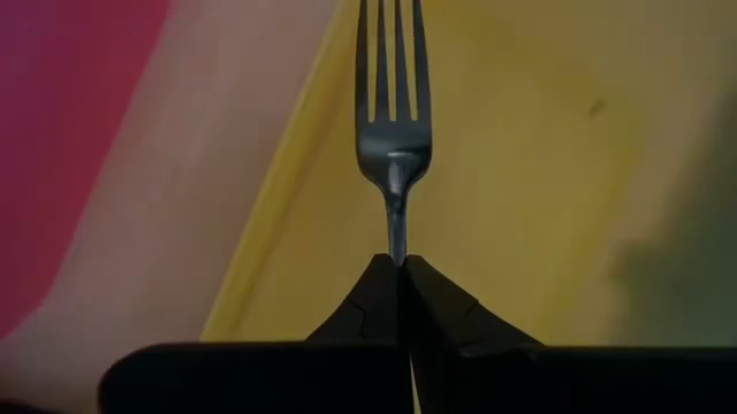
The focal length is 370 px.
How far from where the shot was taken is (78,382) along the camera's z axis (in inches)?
6.33

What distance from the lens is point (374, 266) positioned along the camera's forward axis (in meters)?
0.096

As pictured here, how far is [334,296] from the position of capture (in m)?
0.182

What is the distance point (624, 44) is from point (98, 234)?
27.8cm

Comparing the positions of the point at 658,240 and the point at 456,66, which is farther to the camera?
the point at 658,240

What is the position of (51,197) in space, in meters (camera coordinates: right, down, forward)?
(-0.129, -0.005, 0.149)

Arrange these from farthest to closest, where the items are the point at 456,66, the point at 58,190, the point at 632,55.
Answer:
the point at 632,55 → the point at 456,66 → the point at 58,190

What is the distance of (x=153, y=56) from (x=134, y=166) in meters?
0.046

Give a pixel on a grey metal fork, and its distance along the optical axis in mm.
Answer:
[392,128], 105 mm

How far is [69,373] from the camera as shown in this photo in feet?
0.524

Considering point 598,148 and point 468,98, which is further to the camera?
point 598,148

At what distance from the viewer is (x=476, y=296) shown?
0.200 m

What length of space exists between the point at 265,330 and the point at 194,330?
0.032 metres

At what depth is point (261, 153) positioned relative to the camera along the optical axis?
0.166 meters

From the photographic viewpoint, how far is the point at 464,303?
0.075m

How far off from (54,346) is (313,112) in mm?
150

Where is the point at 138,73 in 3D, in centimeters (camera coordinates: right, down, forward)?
(-9.5, -5.6, 15.1)

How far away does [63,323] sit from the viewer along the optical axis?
15.7cm
